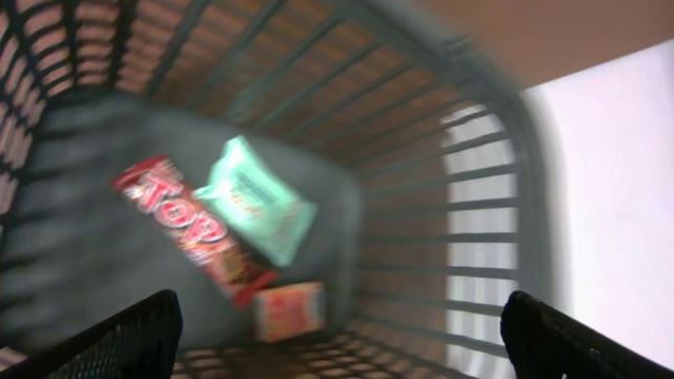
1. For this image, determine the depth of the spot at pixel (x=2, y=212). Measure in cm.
Depth: 26.1 centimetres.
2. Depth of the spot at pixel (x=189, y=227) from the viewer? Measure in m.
Estimated at 0.347 metres.
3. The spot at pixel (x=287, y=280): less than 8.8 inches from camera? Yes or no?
no
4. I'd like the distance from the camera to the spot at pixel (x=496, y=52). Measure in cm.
It's roughly 49.5 centimetres from the lens.
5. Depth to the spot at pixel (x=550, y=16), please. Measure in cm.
It's 42.5 centimetres away.
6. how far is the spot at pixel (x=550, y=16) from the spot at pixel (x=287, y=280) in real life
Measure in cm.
Estimated: 46.2 centimetres.
